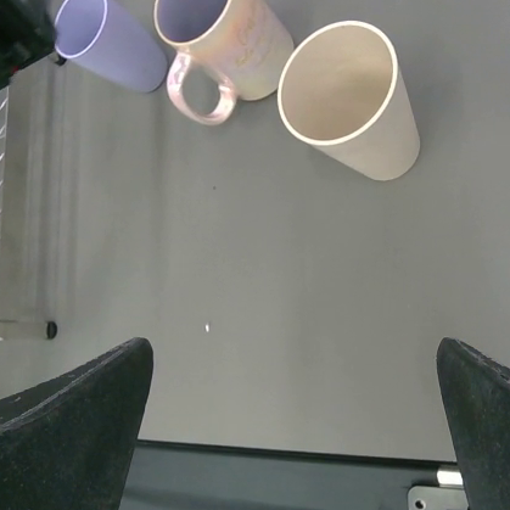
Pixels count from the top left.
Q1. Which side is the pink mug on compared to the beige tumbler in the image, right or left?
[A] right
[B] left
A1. [B] left

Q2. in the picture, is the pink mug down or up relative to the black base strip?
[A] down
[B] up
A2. [B] up

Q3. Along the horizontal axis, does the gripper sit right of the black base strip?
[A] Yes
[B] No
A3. [A] Yes

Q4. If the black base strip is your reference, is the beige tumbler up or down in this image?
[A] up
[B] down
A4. [A] up

